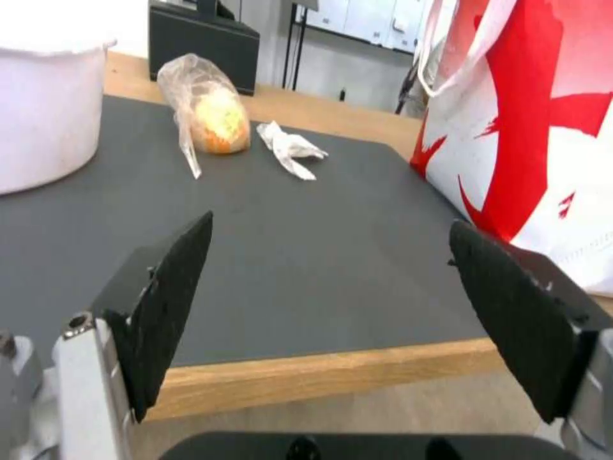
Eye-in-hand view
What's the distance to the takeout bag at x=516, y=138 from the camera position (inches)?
Approximately 12.7 inches
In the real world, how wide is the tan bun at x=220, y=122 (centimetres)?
Approximately 6.8 centimetres
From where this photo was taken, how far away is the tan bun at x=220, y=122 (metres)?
Approximately 0.364 metres
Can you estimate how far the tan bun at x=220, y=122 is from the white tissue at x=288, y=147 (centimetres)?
Approximately 8.7 centimetres
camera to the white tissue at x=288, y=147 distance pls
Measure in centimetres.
Approximately 40.0 centimetres
